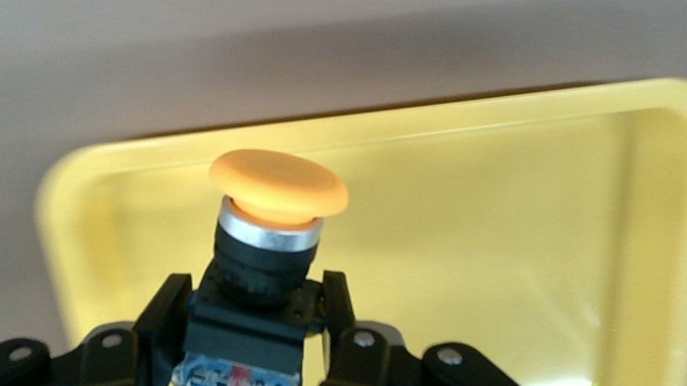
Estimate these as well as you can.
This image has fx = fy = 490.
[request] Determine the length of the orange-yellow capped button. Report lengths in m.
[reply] 0.039 meters
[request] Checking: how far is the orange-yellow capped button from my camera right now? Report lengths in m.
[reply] 0.128 meters
